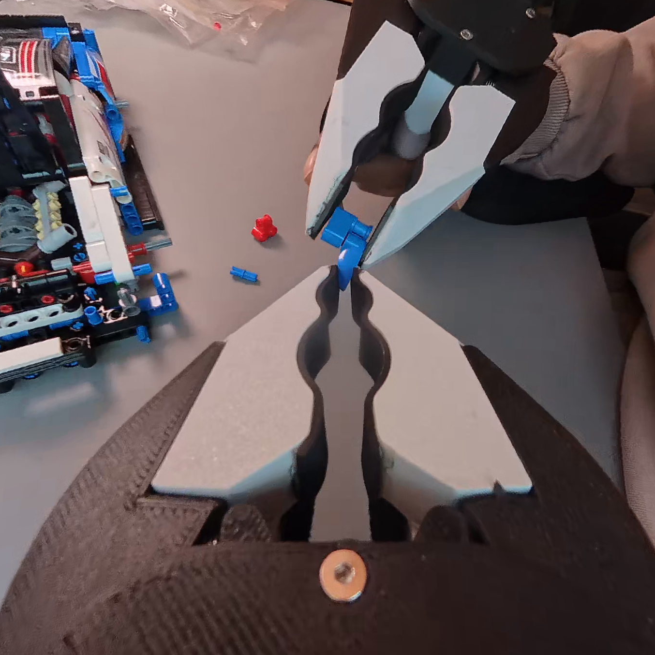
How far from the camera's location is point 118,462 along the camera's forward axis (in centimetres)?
7.1

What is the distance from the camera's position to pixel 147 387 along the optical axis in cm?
19.3

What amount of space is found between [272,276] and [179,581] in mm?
197

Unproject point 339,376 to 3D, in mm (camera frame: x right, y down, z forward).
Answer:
(7, 25, 206)

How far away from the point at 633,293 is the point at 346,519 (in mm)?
259

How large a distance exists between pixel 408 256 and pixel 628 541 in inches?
8.54

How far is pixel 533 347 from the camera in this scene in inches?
8.97

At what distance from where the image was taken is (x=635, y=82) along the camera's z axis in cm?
25.6

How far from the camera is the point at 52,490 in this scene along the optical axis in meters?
0.167

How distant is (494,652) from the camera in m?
0.045

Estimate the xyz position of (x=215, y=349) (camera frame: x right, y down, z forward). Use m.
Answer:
(-0.027, 0.005, 0.096)

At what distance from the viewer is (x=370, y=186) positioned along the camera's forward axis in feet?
0.754

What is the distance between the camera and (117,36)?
378 mm

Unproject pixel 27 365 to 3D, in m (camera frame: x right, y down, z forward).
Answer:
(-0.123, 0.015, 0.168)

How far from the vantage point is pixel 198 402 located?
0.269ft

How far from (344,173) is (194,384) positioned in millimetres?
93
